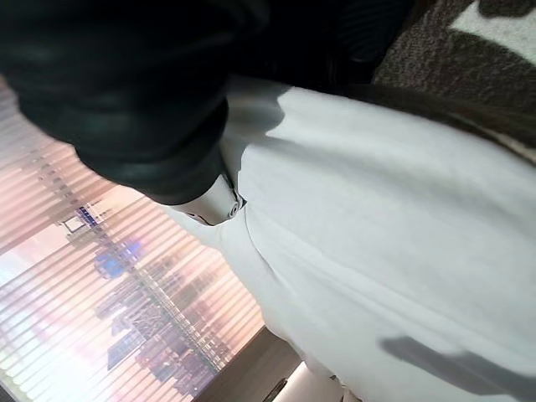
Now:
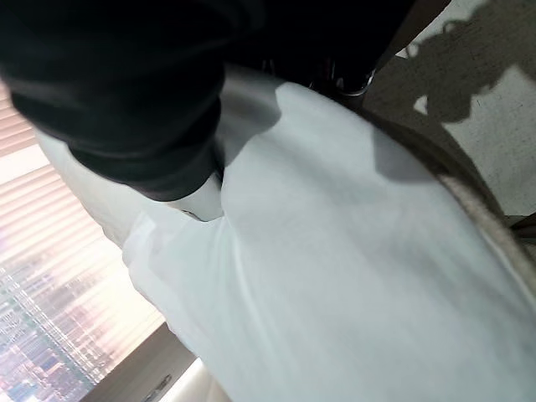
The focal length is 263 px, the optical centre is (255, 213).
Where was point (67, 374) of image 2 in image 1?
[195, 359]
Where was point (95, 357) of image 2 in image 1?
[216, 345]
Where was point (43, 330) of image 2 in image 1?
[177, 322]
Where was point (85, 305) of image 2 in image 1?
[206, 301]
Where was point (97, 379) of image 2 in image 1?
[219, 366]
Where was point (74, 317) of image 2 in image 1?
[199, 312]
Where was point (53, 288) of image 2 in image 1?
[181, 286]
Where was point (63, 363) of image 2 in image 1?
[192, 350]
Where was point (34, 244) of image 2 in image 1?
[166, 249]
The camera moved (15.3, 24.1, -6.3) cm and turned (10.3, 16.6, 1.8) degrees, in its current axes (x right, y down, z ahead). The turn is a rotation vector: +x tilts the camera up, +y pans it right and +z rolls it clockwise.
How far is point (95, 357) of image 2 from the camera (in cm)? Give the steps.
Same point in image 1: (216, 345)
Lens distortion: small
Without the rotation = (216, 345) rotated by (-10.3, -16.6, -1.8) degrees = (127, 431)
Shift in y = 431 - 357 = 74 px
Pixels from centre = 431 - 213 = 218 px
Depth = (focal length · move down - pixels from centre · move ahead) / shift = (263 · 24.1 - 218 · (-6.3)) / 74 = (6338.3 - (-1373.4)) / 74 = 7711.7 / 74 = 104.2 cm
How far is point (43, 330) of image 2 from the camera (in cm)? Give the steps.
Same point in image 1: (177, 322)
Lens distortion: small
Without the rotation = (177, 322) rotated by (-10.3, -16.6, -1.8) degrees = (74, 410)
Shift in y = 410 - 330 = 80 px
Pixels from centre = 410 - 213 = 197 px
Depth = (focal length · move down - pixels from centre · move ahead) / shift = (263 · 24.1 - 197 · (-6.3)) / 80 = (6338.3 - (-1241.1)) / 80 = 7579.4 / 80 = 94.7 cm
